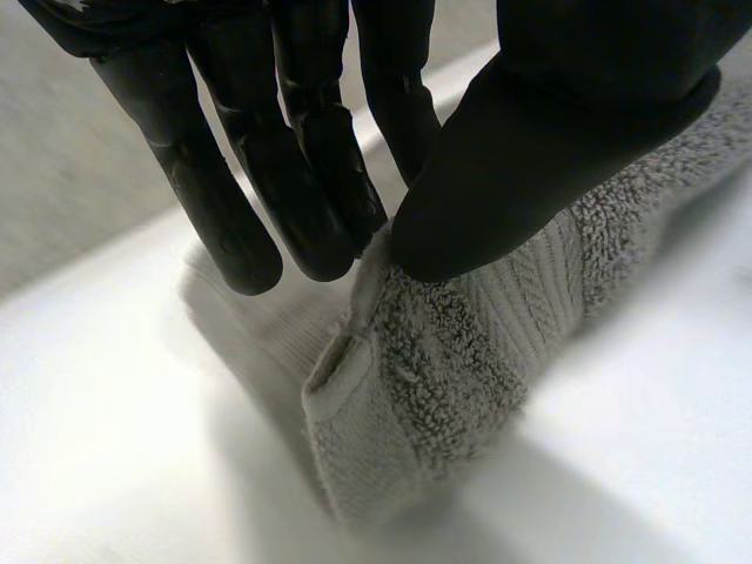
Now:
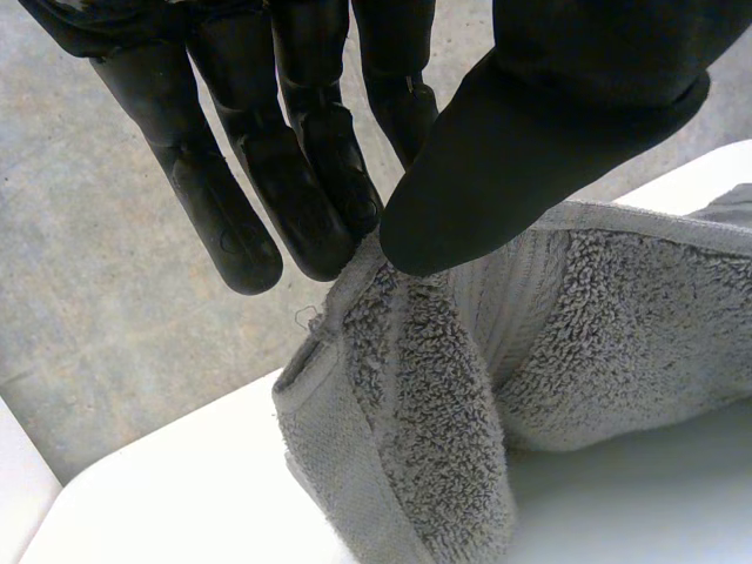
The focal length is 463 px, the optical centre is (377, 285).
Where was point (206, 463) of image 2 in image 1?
out of view
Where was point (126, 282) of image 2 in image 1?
out of view
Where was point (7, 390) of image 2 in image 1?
out of view
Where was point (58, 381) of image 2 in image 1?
out of view
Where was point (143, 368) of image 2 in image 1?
out of view
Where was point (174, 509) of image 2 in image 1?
out of view
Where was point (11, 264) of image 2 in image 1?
out of view
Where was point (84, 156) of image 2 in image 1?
out of view
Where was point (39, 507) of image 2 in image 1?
out of view
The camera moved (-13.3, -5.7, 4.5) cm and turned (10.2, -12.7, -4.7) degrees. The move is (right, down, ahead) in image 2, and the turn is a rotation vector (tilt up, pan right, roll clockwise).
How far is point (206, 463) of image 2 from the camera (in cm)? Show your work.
Same point in image 1: out of view, so can't triangulate
Estimated depth ≈ 46.2 cm
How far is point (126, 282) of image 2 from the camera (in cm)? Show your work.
Same point in image 1: out of view, so can't triangulate
Estimated depth ≈ 57.2 cm
